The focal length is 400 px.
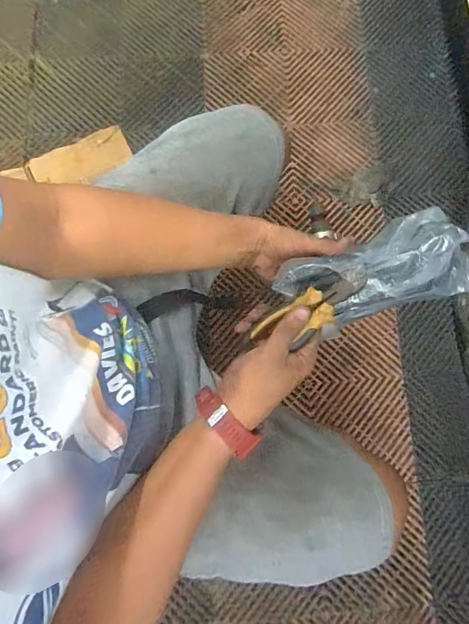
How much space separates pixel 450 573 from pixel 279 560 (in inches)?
19.25

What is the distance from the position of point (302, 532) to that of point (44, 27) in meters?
1.220

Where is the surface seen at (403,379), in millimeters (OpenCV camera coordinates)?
(366, 135, 817)

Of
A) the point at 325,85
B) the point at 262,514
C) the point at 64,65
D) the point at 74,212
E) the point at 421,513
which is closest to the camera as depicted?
the point at 74,212

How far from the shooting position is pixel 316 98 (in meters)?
0.901

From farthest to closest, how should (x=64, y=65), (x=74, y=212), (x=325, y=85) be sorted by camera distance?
(x=64, y=65)
(x=325, y=85)
(x=74, y=212)

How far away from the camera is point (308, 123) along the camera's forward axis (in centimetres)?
89.7

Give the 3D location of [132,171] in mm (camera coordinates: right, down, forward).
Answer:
(-123, -187, 523)

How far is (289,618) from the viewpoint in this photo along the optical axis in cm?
79.7

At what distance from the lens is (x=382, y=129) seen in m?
0.870

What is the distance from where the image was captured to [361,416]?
0.818 metres

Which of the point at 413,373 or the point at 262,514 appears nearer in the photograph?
the point at 262,514

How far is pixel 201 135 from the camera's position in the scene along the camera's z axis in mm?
525

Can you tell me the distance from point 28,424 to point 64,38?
41.76 inches

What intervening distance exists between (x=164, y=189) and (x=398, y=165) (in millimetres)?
605

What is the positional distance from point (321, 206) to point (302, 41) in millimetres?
445

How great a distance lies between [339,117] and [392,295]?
25.73 inches

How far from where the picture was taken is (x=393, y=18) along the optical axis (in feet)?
2.861

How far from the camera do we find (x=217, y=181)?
524 mm

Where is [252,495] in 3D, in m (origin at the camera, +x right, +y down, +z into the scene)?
(0.030, 0.200, 0.485)

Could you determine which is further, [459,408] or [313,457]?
[459,408]

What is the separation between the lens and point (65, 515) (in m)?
0.335
